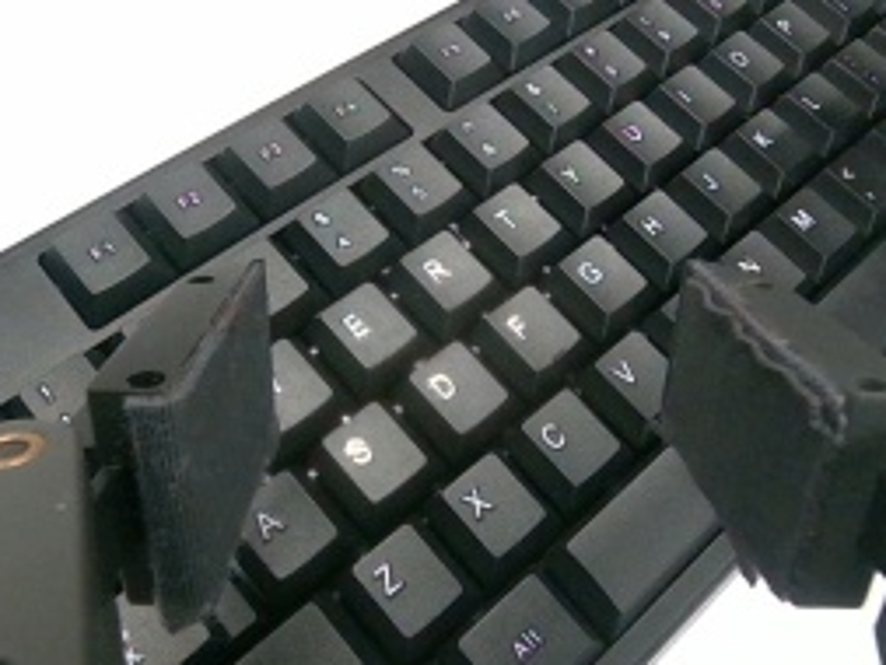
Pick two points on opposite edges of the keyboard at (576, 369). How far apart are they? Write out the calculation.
Physical size ≈ 13.0 cm
Endpoints: (393, 39), (702, 596)
Size in the image = sqrt((702 - 393)^2 + (596 - 39)^2) = 637 px
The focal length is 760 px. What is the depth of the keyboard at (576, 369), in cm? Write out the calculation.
Distance = focal length * physical size / size in the image = 760 * 13.0 / 637 = 15.5 cm
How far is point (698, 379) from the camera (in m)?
0.102
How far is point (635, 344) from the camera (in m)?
0.140
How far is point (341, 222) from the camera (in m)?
0.144
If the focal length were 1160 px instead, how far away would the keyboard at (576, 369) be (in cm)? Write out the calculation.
Distance = focal length * physical size / size in the image = 1160 * 13.0 / 637 = 23.7 cm
